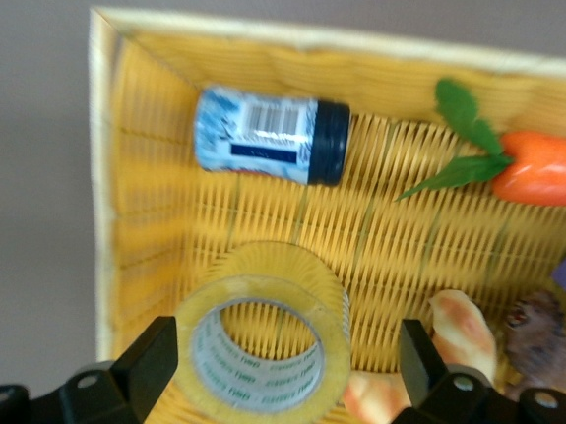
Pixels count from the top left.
Question: Tell me how far into the scene the tape at pixel (263, 343) sits, measured from the camera.
Answer: 28.0 cm

Question: Say whether the arm needs to shift left or right to align with the tape at pixel (263, 343).
Answer: left

Question: How far must the end effector travel sideways and vertically to aim directly at the adjacent croissant at pixel (449, 340)?
Answer: right by 9.5 cm; down by 4.4 cm

Question: What is the projected distance from the fingertips to the adjacent croissant at pixel (449, 340) along the approach direction?
Answer: 7.0 cm

